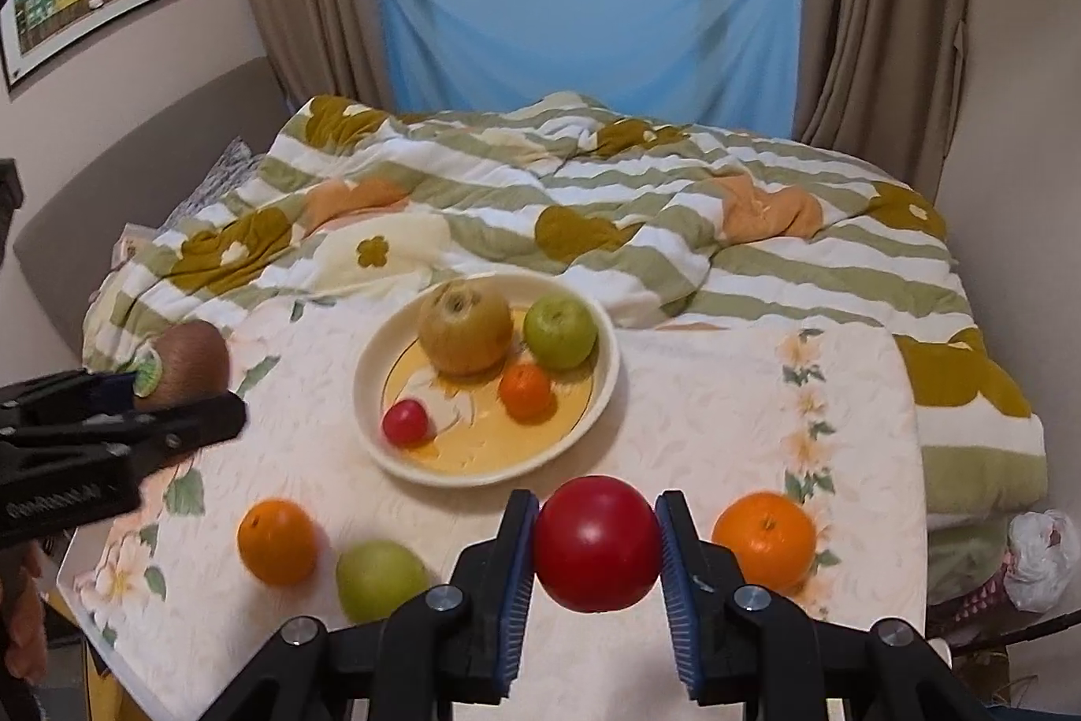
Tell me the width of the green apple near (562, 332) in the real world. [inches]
Approximately 2.1 in.

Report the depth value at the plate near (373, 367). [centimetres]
I'd estimate 35.1 cm.

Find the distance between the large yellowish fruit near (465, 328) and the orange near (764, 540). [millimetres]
234 mm

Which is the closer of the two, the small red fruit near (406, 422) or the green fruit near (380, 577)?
I'd say the green fruit.

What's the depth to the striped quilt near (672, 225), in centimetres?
72.4 cm or so.

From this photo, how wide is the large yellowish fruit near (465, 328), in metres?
0.068 m

